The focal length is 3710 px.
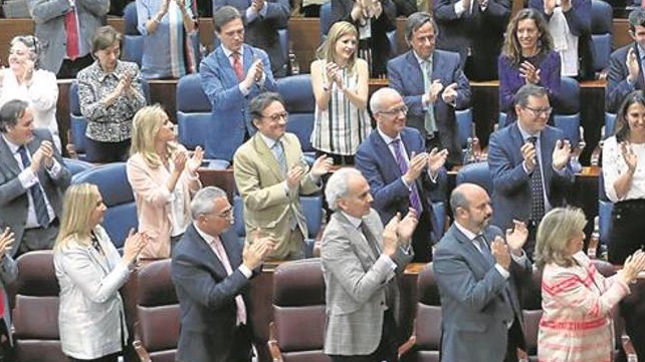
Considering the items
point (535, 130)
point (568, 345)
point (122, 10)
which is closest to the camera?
point (568, 345)

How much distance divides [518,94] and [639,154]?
556 mm

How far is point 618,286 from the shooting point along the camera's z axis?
498 inches

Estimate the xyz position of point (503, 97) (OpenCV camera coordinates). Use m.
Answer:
(0.83, -0.38, 16.98)

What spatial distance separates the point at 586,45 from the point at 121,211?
3.18 m

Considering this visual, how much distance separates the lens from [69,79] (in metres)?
18.9

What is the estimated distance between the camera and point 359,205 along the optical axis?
13.3m

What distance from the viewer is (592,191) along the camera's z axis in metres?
16.5

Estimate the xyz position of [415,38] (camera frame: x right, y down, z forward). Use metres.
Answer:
(0.42, -0.65, 16.85)

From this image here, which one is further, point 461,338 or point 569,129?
point 569,129

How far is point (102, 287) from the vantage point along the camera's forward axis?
13485 mm

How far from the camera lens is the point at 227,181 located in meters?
16.8

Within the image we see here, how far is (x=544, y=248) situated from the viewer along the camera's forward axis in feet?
41.9

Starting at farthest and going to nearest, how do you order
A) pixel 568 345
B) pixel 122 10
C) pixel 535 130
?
1. pixel 122 10
2. pixel 535 130
3. pixel 568 345

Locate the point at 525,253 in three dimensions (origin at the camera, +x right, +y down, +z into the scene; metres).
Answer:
(0.84, 0.30, 15.27)

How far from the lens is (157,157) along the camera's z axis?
15.5m

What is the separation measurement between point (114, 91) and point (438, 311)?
3.73m

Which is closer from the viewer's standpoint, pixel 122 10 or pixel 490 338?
pixel 490 338

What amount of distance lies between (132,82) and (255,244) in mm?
4410

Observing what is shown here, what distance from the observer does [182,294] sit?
522 inches

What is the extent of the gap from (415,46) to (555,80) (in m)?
0.66

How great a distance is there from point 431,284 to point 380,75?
5.10m
